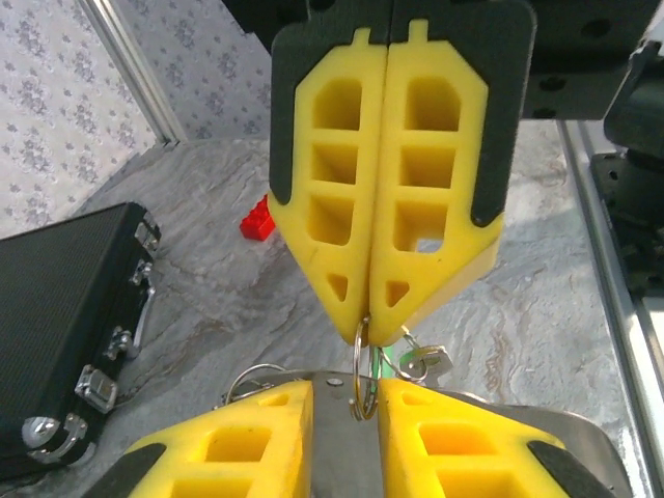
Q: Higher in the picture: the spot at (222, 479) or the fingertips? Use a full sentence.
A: In the picture, the fingertips appear higher than the spot at (222, 479).
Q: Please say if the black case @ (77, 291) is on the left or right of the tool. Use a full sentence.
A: With the gripper as reference, the black case sits to the left.
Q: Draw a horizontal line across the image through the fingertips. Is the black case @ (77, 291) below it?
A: Nope.
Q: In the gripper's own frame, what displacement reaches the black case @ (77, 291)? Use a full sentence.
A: Using the gripper's own axes, the move from the fingertips to the black case @ (77, 291) is 25.3 centimeters left, 13.1 centimeters down and 26.0 centimeters forward.
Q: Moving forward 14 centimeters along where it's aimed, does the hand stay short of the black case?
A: yep
